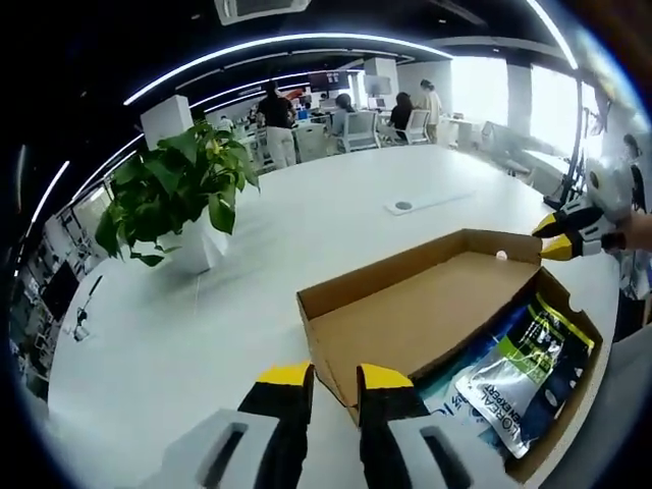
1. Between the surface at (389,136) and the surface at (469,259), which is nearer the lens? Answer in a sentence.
Of the surface at (389,136) and the surface at (469,259), the one nearer the lens is the surface at (469,259).
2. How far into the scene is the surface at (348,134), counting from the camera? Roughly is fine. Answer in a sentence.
Along the camera's viewing axis, the surface at (348,134) is 218 cm out.
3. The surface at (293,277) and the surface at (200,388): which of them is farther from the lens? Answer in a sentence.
Of the pair the surface at (293,277) and the surface at (200,388), the one farther out is the surface at (293,277).
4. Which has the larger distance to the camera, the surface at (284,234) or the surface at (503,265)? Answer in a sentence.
Of the surface at (284,234) and the surface at (503,265), the camera is farther from the surface at (284,234).
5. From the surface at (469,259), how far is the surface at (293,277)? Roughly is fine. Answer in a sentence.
The 3D distance between the surface at (469,259) and the surface at (293,277) comes to 29 cm.
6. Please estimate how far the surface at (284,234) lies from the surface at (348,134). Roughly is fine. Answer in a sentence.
The vector from the surface at (284,234) to the surface at (348,134) has a length of 228 cm.
